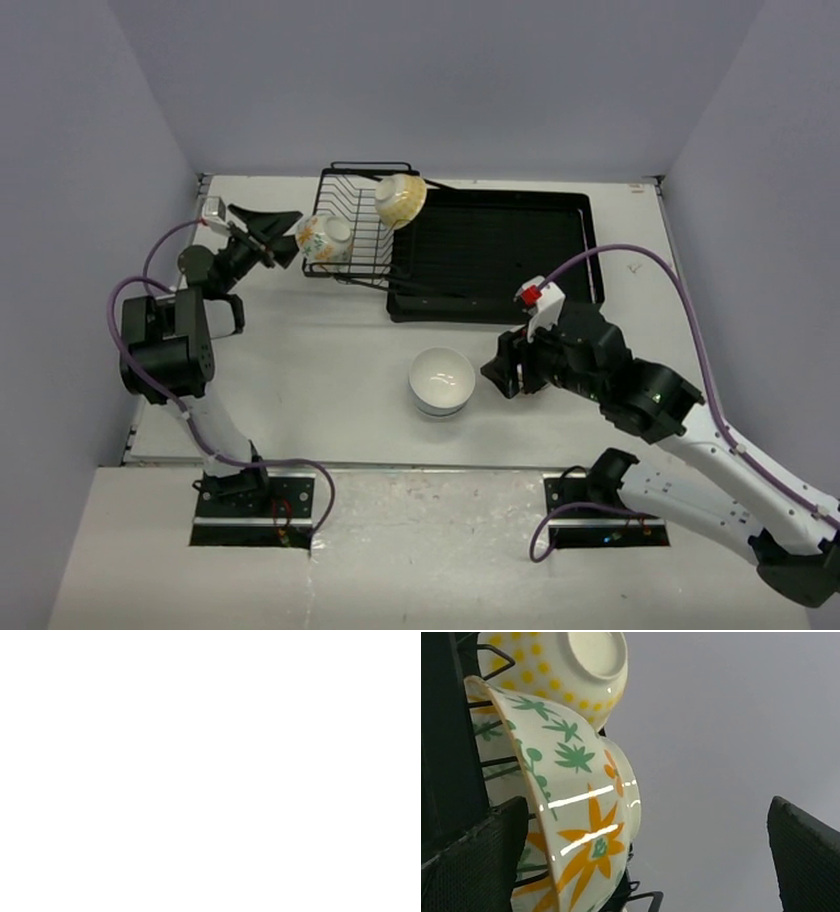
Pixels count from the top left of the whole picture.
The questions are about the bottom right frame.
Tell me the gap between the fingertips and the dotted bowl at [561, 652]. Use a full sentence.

The dotted bowl at [561, 652] sits 6.4 in from the gripper's fingertips.

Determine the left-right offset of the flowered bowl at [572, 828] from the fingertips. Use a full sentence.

In the left-right direction, the flowered bowl at [572, 828] is displaced from the claw by 0.9 in to the left.

